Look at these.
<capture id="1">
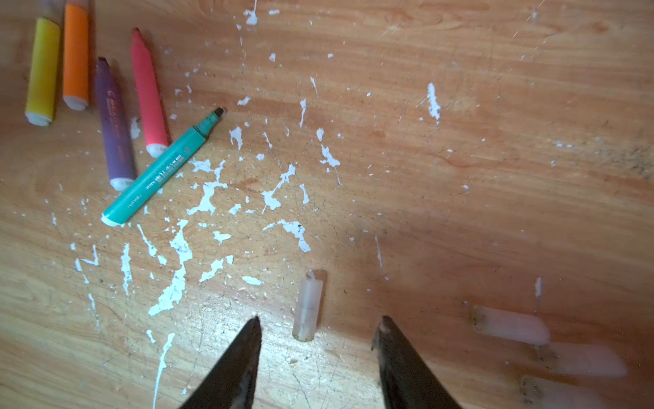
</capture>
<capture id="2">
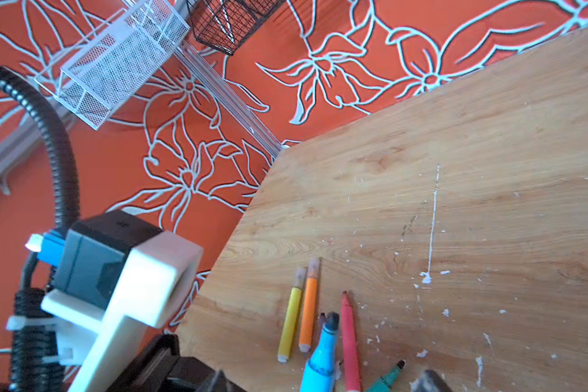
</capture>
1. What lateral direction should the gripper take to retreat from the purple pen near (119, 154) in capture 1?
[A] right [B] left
[A]
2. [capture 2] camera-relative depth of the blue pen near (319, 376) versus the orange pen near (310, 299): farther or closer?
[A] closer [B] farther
[A]
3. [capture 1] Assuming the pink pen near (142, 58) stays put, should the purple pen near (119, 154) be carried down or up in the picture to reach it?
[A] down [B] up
[B]
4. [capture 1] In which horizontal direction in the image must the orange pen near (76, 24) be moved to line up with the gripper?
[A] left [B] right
[B]
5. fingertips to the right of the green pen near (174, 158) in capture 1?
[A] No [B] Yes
[B]
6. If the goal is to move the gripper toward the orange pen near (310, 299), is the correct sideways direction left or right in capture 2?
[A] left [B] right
[A]
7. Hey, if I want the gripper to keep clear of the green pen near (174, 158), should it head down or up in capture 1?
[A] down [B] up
[A]
